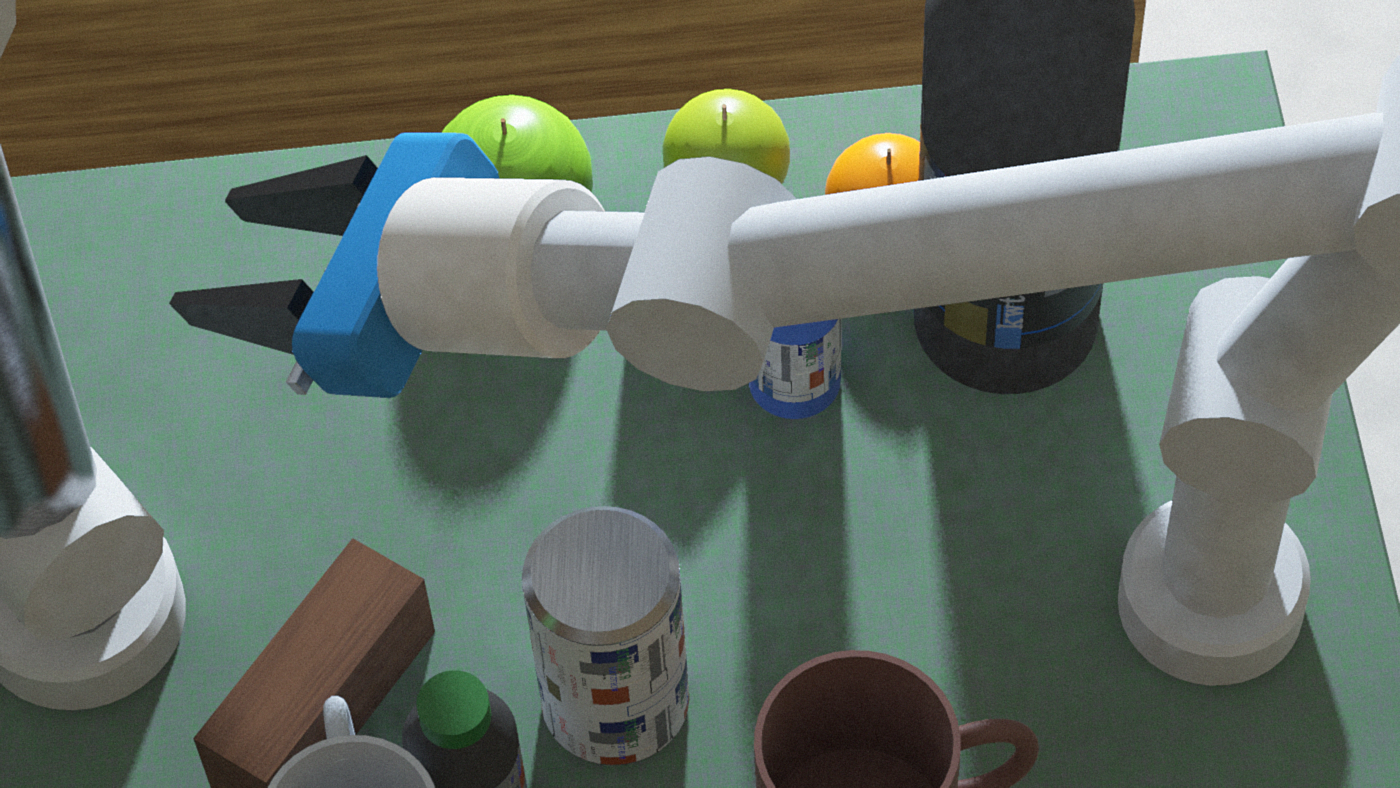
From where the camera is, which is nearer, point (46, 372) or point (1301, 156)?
point (1301, 156)

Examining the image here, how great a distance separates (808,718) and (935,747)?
0.183 ft

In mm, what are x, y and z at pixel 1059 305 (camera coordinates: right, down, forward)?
(163, -40, 1559)

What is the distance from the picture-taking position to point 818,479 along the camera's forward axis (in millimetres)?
1594

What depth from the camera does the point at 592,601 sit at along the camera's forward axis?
142.5 centimetres

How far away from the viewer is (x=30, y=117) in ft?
6.92

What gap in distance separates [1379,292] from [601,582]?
1.151 feet

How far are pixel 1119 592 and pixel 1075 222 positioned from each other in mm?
314

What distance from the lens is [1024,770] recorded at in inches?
57.78

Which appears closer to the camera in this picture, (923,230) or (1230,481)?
(923,230)

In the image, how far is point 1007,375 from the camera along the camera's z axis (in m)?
1.60

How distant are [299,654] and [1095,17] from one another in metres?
0.44

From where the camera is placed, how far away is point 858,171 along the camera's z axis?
5.317 ft

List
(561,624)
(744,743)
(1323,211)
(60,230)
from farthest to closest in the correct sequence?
(60,230)
(744,743)
(561,624)
(1323,211)

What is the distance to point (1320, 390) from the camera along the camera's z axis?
52.90 inches

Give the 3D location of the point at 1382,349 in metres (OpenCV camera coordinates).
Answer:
(0.508, -0.033, 2.562)

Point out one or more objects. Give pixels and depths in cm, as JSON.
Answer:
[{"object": "mug", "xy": [874, 730], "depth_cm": 149.8}, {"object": "bottle", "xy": [464, 734], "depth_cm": 141.9}]

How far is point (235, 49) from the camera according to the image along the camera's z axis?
81.58 inches
